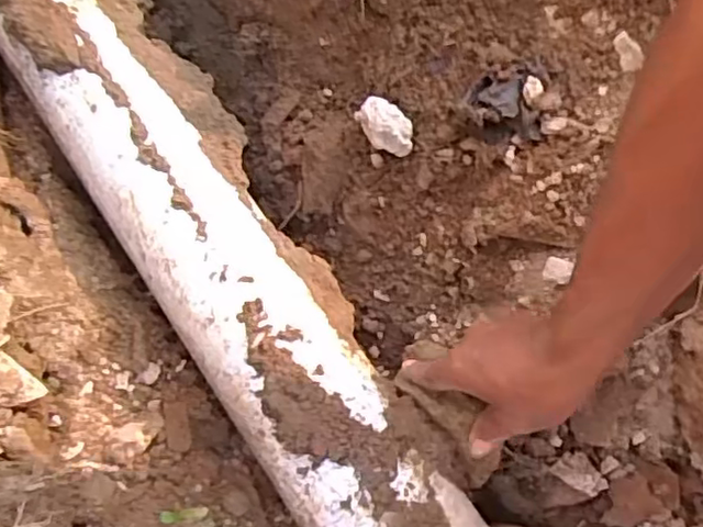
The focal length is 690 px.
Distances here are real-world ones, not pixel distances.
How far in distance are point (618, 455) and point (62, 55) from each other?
0.566 m

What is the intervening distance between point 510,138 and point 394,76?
12.0 cm

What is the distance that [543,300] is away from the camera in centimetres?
55.9

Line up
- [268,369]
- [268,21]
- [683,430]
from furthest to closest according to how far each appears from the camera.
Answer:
[268,21] > [683,430] > [268,369]

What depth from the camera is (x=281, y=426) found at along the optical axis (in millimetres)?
482

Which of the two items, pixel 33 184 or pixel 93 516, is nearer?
pixel 93 516

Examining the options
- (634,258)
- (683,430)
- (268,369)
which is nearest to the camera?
(634,258)

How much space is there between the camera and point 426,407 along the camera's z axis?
533 mm

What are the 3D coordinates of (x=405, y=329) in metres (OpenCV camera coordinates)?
(0.050, 0.061, 0.634)

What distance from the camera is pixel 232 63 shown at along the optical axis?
27.67 inches

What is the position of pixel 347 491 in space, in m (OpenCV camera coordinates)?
(-0.003, 0.157, 0.477)

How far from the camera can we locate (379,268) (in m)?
0.643

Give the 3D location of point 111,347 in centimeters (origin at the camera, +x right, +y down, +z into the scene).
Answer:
(-19.9, 7.0, 57.5)

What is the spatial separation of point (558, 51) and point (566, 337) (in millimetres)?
251

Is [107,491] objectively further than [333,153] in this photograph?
No

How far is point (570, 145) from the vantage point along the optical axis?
53.2 cm

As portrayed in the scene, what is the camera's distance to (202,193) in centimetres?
55.2

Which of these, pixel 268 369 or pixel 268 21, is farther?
pixel 268 21

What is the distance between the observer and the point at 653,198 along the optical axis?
1.093 ft

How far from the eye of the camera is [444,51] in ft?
1.909

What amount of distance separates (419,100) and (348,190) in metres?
0.102

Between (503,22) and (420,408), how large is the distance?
1.040ft

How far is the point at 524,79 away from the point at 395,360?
26.8cm
